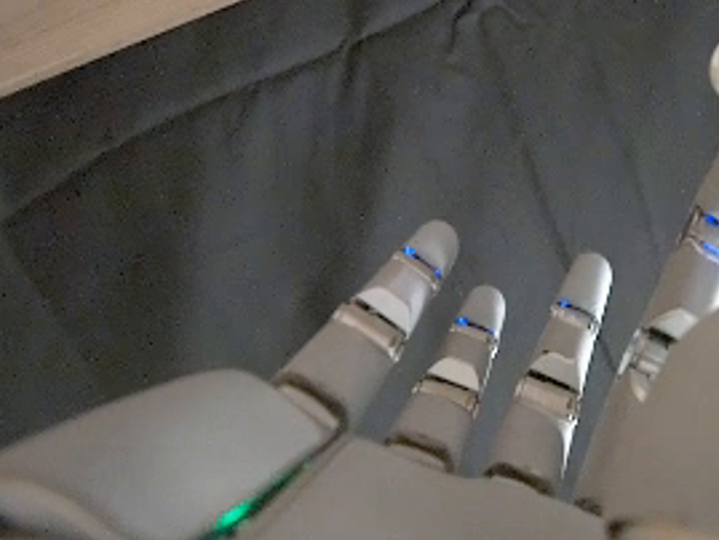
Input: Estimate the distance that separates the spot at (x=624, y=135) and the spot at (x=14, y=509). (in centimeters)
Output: 59
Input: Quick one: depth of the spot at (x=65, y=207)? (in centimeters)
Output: 51
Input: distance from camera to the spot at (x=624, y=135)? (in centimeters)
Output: 56
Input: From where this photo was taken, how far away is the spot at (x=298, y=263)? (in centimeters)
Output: 52
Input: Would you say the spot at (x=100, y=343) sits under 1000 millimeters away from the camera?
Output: yep
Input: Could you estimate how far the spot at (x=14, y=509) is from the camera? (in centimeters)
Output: 7
